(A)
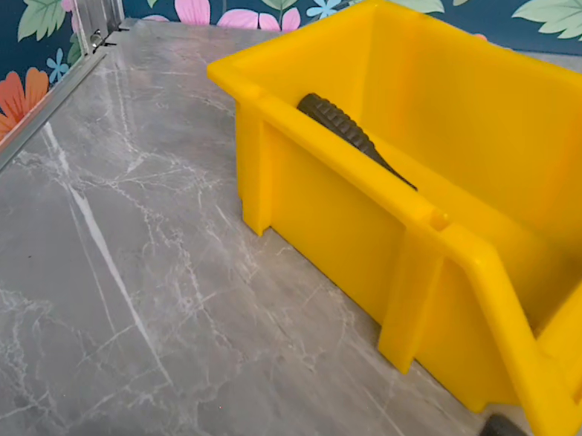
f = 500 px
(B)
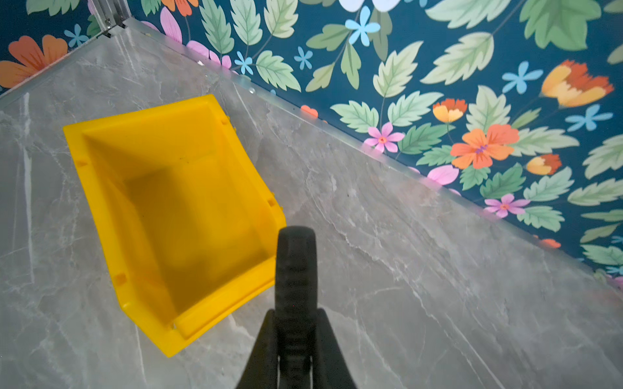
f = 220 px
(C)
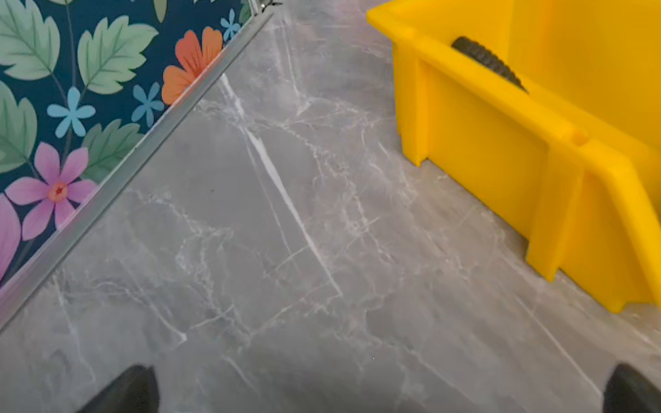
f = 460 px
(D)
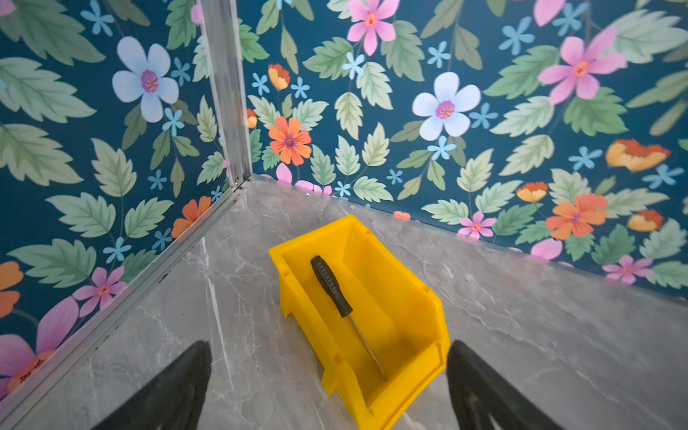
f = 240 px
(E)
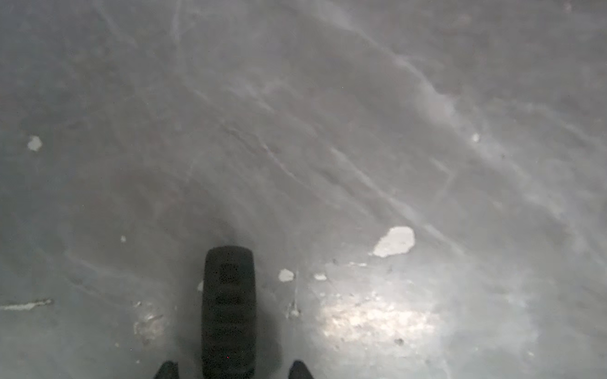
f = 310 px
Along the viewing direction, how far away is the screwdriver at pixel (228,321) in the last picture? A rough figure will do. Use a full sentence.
The range from the camera to the screwdriver at pixel (228,321) in the last picture is 8cm.

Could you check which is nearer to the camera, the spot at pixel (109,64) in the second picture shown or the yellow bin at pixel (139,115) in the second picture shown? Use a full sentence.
Looking at the spot at pixel (109,64) in the second picture shown and the yellow bin at pixel (139,115) in the second picture shown, the camera sits closer to the yellow bin at pixel (139,115) in the second picture shown.

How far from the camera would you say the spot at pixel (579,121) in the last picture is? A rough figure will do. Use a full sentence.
Measured from the camera, the spot at pixel (579,121) in the last picture is 11cm away.

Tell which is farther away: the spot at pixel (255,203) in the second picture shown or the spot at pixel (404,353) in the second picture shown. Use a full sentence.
Of the pair the spot at pixel (255,203) in the second picture shown and the spot at pixel (404,353) in the second picture shown, the one farther out is the spot at pixel (404,353) in the second picture shown.

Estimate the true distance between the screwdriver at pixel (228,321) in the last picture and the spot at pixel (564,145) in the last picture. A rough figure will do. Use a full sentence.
The segment joining the screwdriver at pixel (228,321) in the last picture and the spot at pixel (564,145) in the last picture has a length of 11cm.

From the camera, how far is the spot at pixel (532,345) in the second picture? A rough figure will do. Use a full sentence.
Relative to the camera, the spot at pixel (532,345) in the second picture sits at a depth of 32cm.

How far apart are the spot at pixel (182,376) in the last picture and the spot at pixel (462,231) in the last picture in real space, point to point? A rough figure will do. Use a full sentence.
Measured in 3D, the distance from the spot at pixel (182,376) in the last picture to the spot at pixel (462,231) in the last picture is 10cm.

